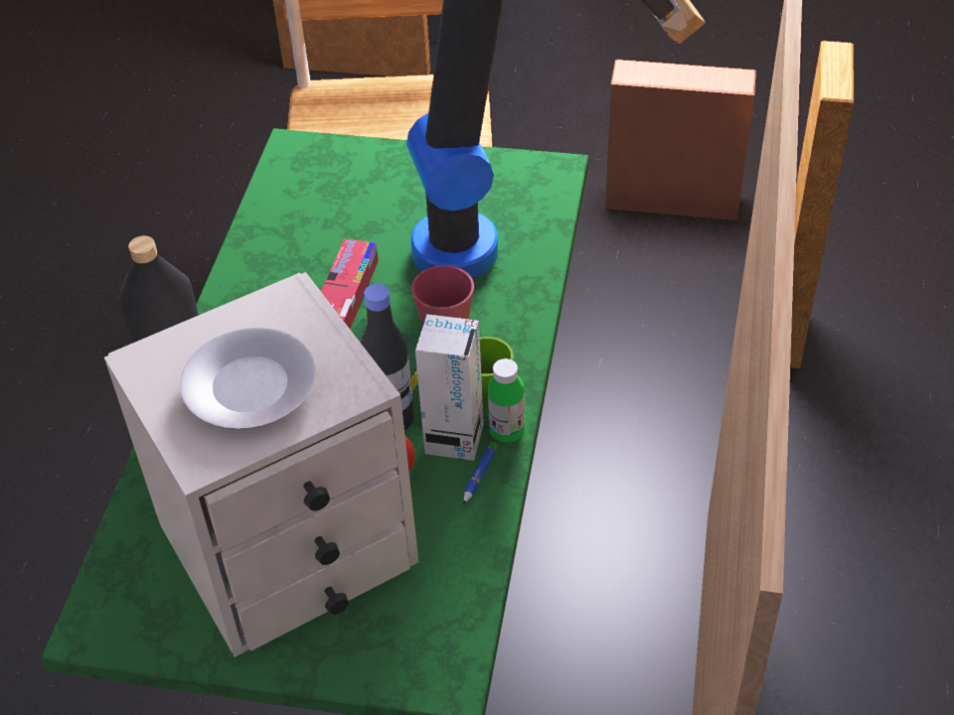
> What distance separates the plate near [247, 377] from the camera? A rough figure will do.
about 149 cm
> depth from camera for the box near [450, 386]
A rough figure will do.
about 170 cm
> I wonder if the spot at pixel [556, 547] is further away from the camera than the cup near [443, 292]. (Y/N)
Y
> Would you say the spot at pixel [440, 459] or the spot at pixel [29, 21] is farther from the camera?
the spot at pixel [29, 21]
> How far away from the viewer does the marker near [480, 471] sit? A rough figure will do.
about 177 cm
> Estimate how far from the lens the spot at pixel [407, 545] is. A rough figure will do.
about 166 cm
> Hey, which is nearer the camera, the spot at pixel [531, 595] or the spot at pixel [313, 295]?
the spot at pixel [313, 295]
